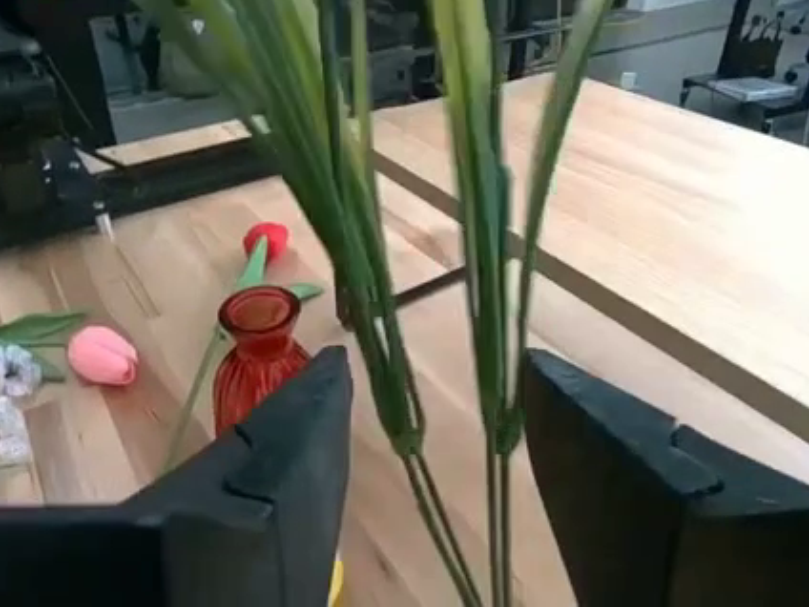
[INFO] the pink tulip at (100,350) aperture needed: 43 millimetres.
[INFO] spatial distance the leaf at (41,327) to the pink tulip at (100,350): 90 millimetres.
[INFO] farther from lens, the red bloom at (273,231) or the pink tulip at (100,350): The red bloom.
